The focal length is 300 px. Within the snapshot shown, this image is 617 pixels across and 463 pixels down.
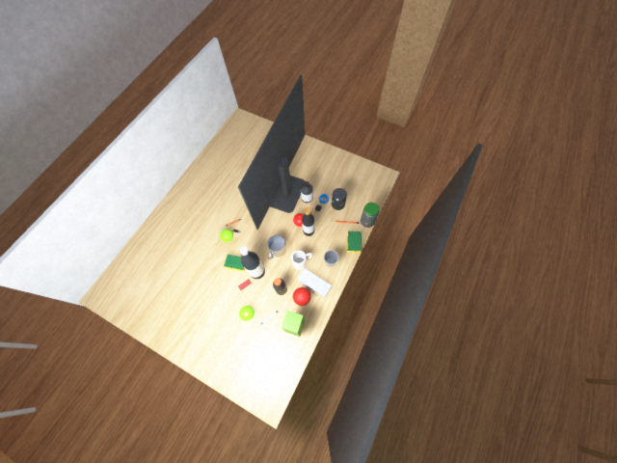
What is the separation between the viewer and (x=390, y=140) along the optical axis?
8.469ft

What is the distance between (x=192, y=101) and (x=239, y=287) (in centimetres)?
97.2

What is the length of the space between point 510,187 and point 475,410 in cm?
163.9

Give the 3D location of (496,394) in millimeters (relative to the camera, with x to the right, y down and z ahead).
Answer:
(1123, 979, 1797)

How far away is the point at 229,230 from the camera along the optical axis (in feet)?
4.928

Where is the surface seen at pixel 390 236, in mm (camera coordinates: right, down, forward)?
(611, 39, 2223)

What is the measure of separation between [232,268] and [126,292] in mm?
516

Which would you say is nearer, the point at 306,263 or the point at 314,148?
the point at 306,263

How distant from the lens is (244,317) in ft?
4.323

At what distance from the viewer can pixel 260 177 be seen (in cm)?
121.5

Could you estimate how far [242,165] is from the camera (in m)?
1.713

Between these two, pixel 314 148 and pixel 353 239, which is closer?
pixel 353 239

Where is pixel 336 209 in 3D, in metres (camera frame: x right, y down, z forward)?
(0.149, -0.114, 1.574)

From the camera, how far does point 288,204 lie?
5.219 feet

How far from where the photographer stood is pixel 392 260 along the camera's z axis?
214.8 cm

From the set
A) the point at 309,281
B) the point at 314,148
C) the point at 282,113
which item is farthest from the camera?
the point at 314,148

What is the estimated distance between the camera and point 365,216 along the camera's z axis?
4.720 feet

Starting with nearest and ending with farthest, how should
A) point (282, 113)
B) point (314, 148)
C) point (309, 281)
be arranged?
point (282, 113), point (309, 281), point (314, 148)

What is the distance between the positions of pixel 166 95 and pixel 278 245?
2.823 feet

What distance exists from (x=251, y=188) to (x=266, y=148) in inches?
6.73

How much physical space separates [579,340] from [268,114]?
2.856m

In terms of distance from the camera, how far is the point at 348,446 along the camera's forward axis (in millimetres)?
1049

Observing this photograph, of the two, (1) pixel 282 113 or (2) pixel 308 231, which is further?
(2) pixel 308 231
